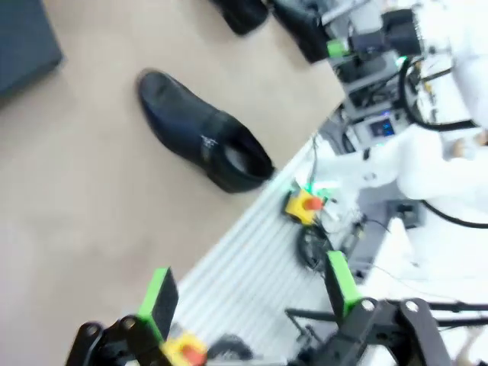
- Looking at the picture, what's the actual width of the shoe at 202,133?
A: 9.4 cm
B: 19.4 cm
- A
